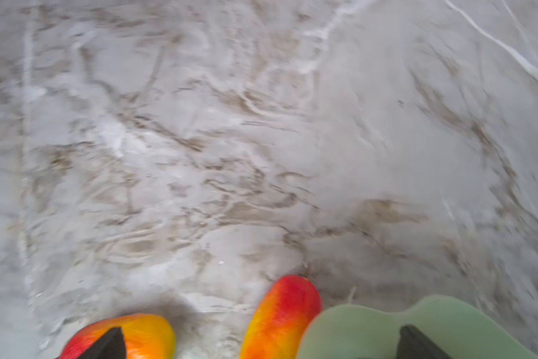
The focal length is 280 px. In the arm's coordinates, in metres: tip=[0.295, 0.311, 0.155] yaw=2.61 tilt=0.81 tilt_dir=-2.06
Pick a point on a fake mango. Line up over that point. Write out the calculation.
Fake mango: pixel (288, 306)
Spot straight below the gripper: (267, 314)
Gap right in the image ≈ 0.014 m
Gap up in the image ≈ 0.005 m
Image right, in the arm's axes = (cos(yaw), sin(yaw)) = (cos(2.61), sin(2.61)) = (-0.862, 0.507)
Image up, in the arm's axes = (-sin(yaw), cos(yaw)) = (-0.507, -0.862)
Move = gap right * image right + gap up * image up = 0.014 * (-0.862, 0.507) + 0.005 * (-0.507, -0.862) = (-0.015, 0.003) m
Goal = tip + move = (0.295, 0.311) + (-0.015, 0.003) = (0.280, 0.314) m
Length of the move = sqrt((-0.015)^2 + 0.003^2) = 0.015 m
Already lined up (within 0.02 m)? 0.015 < 0.02, so yes
